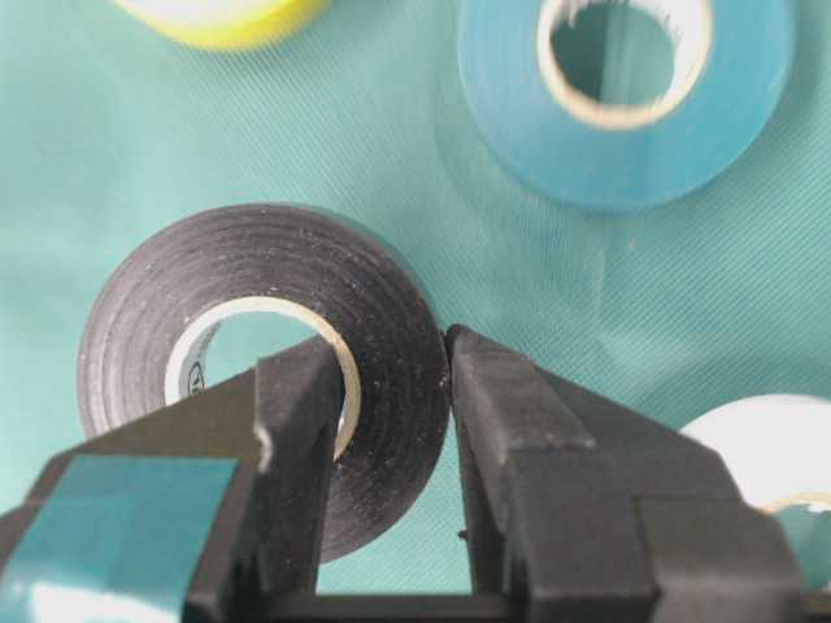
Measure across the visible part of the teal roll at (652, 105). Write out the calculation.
Actual size ~ 6.6 cm
Edge pixels: (469, 105), (775, 105)
Size in pixels = 775 - 469 = 306 px
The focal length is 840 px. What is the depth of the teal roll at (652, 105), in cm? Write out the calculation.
Distance = focal length * actual size / size in pixels = 840 * 6.6 / 306 = 18.1 cm
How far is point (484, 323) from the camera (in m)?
0.21
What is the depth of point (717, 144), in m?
0.18
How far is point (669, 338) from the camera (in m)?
0.21
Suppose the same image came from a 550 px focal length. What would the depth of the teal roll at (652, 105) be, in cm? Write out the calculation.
Distance = focal length * actual size / size in pixels = 550 * 6.6 / 306 = 11.9 cm
